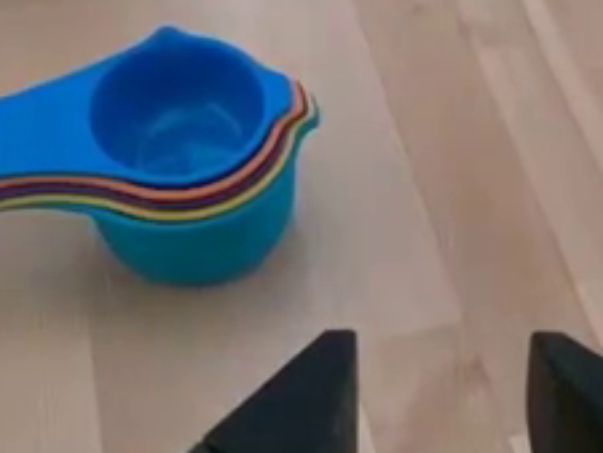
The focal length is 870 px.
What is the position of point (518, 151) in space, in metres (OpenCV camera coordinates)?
(0.095, -0.033, 0.372)

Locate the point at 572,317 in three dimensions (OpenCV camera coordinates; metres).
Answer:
(0.106, 0.035, 0.329)

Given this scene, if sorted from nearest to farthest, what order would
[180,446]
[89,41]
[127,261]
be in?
[180,446] < [127,261] < [89,41]

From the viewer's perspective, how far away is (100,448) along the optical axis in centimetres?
30.8

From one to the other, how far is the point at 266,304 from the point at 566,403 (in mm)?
253

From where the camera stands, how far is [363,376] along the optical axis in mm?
320

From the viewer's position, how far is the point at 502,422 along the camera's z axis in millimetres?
308

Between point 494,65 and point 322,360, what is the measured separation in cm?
32.8

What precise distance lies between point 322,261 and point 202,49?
0.094 meters

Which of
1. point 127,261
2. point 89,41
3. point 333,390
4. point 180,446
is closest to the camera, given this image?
point 333,390

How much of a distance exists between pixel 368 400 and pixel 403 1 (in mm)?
205

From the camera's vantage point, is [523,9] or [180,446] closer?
[180,446]

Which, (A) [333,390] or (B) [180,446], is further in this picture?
(B) [180,446]

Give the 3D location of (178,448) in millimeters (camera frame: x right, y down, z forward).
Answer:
(-42, 78, 307)

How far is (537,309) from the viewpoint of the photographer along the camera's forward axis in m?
0.331

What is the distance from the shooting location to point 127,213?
29.2 centimetres

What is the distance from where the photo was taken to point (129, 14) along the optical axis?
1.377ft

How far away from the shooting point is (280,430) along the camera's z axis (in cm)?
7.7

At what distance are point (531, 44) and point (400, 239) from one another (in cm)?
12.7

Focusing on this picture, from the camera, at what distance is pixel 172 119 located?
1.079 ft

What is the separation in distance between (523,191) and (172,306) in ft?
0.498

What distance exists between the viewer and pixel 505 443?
304mm
